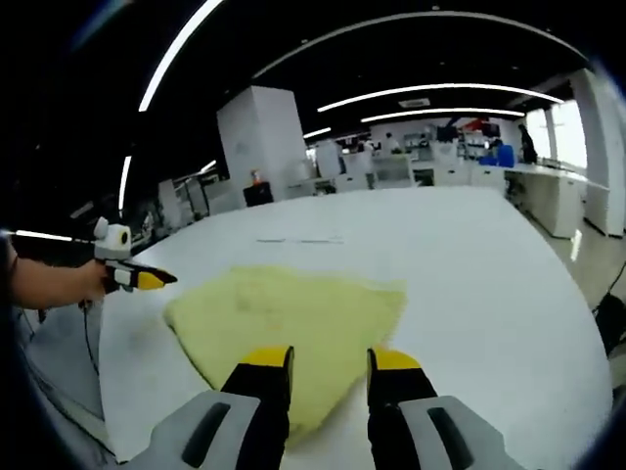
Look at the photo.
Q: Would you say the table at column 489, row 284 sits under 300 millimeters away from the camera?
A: yes
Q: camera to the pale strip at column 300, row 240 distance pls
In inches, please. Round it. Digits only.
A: 20
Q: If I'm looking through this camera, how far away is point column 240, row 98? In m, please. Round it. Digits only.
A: 2.65
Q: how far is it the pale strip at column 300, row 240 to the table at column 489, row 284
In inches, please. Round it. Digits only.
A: 16
